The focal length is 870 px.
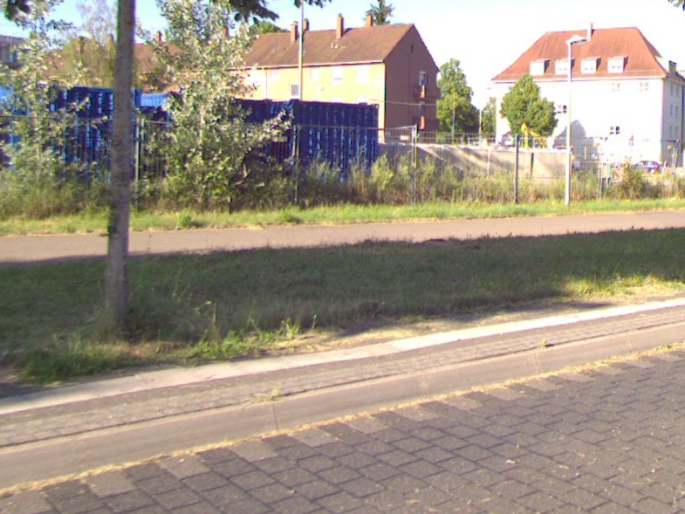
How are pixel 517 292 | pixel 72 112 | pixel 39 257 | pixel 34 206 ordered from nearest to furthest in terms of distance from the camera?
pixel 517 292 → pixel 39 257 → pixel 34 206 → pixel 72 112

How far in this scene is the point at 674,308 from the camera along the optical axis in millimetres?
7174

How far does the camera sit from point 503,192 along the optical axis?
2284 centimetres

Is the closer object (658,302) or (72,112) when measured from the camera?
(658,302)

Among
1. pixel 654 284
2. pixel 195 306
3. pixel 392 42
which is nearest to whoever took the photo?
pixel 195 306

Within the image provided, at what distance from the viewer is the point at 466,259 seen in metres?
10.5

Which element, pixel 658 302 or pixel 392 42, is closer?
pixel 658 302

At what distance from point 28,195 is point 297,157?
18.2ft

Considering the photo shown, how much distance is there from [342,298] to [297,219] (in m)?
9.85

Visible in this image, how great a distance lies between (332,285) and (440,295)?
1408 millimetres

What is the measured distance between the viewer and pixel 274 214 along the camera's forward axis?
58.1 ft

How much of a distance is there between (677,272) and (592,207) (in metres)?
13.3

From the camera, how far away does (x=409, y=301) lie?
7494 millimetres

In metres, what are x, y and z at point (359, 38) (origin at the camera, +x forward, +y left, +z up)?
(78.59, -1.65, 19.28)

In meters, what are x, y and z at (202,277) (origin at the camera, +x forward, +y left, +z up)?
(9.04, 1.40, -0.19)

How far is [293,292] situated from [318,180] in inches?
458

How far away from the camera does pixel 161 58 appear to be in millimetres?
18401

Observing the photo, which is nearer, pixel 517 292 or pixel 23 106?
pixel 517 292

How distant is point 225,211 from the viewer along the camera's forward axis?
17.8 meters

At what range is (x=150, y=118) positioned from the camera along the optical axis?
18.3m

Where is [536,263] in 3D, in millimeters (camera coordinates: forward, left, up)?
(10421, -2372, -70)

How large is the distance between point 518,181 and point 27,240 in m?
13.5

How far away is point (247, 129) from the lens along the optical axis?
64.7 feet
